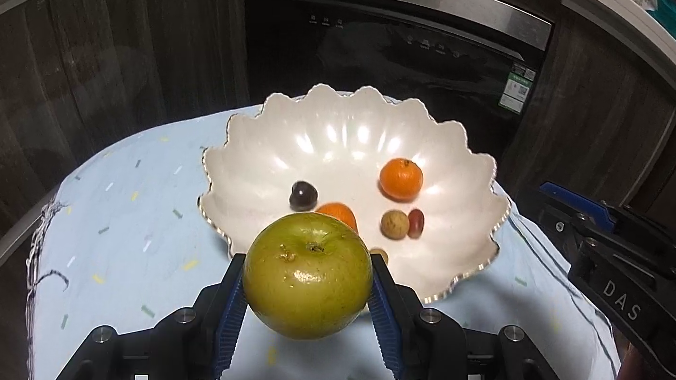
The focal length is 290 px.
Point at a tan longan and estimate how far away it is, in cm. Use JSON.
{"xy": [392, 224], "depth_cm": 25.3}
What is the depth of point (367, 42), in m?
0.47
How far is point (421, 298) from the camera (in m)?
0.16
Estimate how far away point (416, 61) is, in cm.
44.8
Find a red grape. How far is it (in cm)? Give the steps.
Position in the image: (417, 221)
Endpoints: (415, 239), (416, 209)
Apparent size = sqrt((416 - 415)^2 + (239 - 209)^2) = 30 px
True size ≈ 2.8 cm
Distance = focal length * true size / apparent size = 290 * 2.8 / 30 = 27.1 cm
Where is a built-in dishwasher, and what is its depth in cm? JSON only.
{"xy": [395, 52], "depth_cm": 45.8}
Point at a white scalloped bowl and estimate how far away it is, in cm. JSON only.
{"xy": [357, 133], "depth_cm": 35.3}
